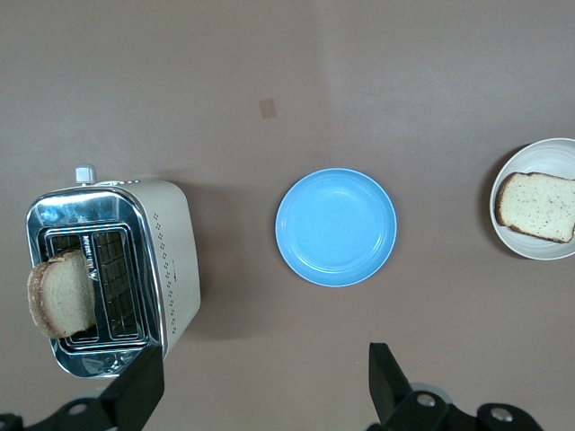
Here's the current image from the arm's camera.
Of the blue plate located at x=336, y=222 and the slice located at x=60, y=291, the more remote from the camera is the blue plate.
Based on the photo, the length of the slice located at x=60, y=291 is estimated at four inches.
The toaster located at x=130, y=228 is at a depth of sixteen inches.
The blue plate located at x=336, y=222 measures eight inches across.
